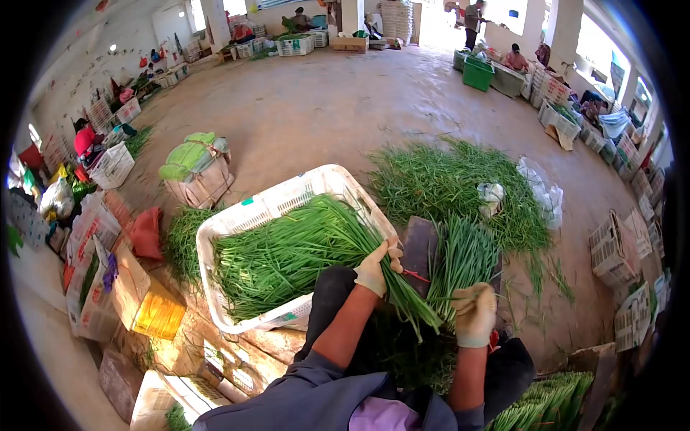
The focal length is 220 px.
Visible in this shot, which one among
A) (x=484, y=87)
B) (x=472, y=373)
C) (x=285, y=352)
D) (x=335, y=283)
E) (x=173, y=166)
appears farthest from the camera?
(x=484, y=87)

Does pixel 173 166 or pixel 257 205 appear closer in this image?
pixel 257 205

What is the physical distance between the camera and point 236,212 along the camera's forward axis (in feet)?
2.699

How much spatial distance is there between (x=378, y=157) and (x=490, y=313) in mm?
1235

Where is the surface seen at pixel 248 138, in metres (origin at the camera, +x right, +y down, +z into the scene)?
(-0.779, -0.648, 1.623)

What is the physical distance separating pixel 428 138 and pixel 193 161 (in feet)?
5.339

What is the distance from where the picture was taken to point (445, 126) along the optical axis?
5.408 feet

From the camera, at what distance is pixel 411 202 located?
118.5cm

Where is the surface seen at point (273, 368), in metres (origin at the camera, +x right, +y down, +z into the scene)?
(-0.304, 0.658, 0.760)

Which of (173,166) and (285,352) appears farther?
(173,166)

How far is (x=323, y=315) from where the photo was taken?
0.491m

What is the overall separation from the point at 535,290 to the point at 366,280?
1.134 meters

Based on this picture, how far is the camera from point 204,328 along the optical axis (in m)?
0.848

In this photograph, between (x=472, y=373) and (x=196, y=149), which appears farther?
(x=196, y=149)

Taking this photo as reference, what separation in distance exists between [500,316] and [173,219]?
203.6cm

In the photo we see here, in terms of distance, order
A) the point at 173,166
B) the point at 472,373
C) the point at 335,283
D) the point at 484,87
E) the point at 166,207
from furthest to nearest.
the point at 484,87, the point at 166,207, the point at 173,166, the point at 335,283, the point at 472,373

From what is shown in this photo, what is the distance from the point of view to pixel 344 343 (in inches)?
16.41

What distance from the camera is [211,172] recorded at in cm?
114.6

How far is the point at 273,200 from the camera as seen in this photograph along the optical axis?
0.893 meters

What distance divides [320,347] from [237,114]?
2224 millimetres

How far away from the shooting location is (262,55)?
3245 millimetres

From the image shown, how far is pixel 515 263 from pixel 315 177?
1.172 metres

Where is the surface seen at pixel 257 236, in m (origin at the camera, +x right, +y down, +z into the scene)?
(-0.360, 0.081, 0.876)
